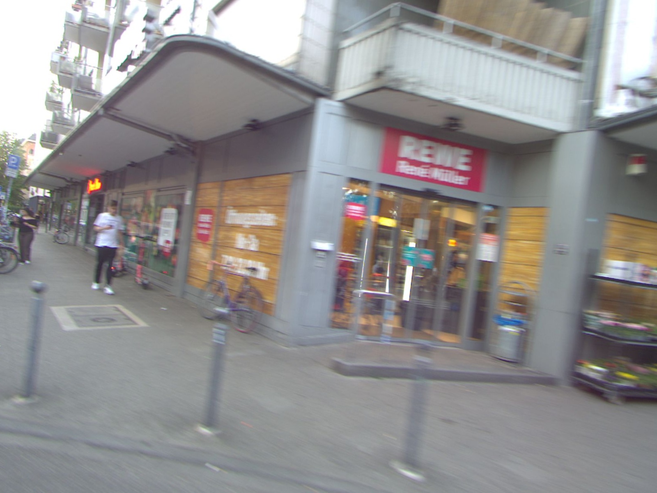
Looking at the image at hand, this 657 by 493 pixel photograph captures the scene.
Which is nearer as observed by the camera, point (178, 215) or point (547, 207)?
point (547, 207)

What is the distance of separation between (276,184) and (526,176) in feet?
13.0

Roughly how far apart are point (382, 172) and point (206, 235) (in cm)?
412

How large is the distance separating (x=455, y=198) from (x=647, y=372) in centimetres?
348

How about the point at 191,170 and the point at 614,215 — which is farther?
the point at 191,170

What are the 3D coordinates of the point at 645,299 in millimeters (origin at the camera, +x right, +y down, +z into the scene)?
(4724, 767, 6103)

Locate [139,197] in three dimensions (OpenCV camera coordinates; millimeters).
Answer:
(-5834, -1459, 12464)

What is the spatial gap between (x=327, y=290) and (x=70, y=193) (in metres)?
25.1

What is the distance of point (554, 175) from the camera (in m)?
6.08

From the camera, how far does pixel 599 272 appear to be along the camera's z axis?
19.0ft

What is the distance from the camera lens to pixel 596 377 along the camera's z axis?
17.6 ft

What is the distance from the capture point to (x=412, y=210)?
35.0 ft

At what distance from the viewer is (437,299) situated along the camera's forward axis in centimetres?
801

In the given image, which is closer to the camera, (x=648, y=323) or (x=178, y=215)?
(x=648, y=323)

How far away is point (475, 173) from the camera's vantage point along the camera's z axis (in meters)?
6.50

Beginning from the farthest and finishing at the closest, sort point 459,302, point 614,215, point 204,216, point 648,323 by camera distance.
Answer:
point 204,216 → point 459,302 → point 614,215 → point 648,323

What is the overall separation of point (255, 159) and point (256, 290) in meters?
2.23

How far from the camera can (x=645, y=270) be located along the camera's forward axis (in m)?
5.16

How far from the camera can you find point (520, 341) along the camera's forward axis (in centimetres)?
595

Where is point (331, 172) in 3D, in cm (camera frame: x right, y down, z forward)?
(4, -102, 584)

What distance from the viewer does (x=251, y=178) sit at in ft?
23.3

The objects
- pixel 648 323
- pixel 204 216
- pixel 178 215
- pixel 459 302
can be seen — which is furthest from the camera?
pixel 178 215

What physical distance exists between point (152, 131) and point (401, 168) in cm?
542
